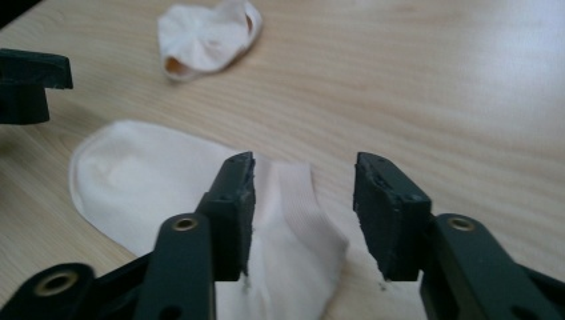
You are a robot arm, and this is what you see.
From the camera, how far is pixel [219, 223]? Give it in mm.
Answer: Maybe 73 millimetres.
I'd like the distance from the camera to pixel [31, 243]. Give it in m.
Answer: The camera is 0.184 metres from pixel [31, 243].
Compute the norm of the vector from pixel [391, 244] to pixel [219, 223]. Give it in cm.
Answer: That's roughly 4.3 centimetres.
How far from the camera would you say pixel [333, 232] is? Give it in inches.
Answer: 5.8 inches, roughly.
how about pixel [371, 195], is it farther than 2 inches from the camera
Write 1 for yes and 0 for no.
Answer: 1
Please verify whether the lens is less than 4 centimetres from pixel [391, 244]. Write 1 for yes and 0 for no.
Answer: 0
